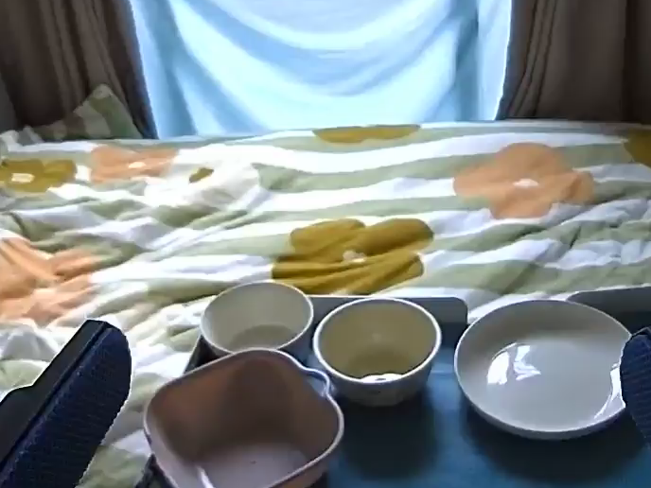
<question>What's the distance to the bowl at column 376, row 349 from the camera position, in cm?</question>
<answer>approximately 54.4 cm</answer>
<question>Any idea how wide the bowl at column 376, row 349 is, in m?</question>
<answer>approximately 0.115 m</answer>
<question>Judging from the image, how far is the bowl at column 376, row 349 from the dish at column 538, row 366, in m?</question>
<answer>approximately 0.162 m</answer>
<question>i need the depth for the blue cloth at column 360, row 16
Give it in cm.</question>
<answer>approximately 158.5 cm</answer>
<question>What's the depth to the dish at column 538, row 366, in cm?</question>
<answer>approximately 53.6 cm</answer>
